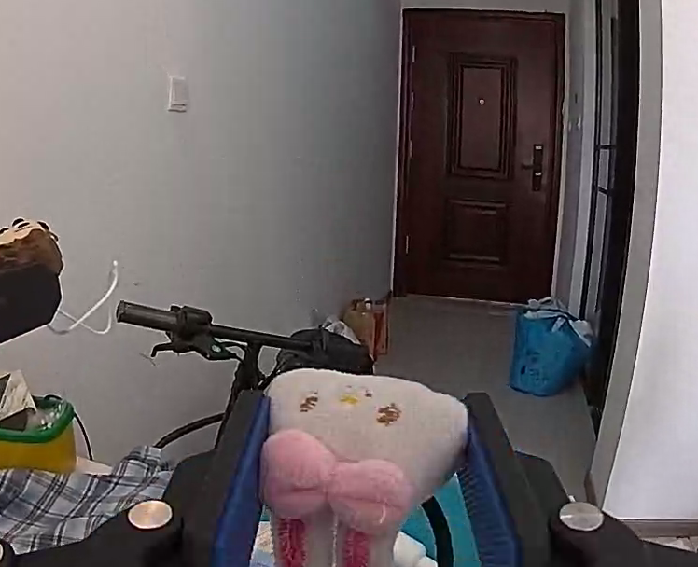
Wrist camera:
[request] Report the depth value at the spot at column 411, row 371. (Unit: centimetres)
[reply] 303.6 centimetres
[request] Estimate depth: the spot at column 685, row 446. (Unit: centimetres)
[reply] 149.9 centimetres
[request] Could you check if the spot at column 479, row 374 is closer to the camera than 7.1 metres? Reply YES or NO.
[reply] YES
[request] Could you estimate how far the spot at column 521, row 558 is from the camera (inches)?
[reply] 2.8 inches
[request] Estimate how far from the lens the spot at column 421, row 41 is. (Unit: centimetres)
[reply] 402.9 centimetres
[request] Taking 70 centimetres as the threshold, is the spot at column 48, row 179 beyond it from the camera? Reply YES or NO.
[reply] YES
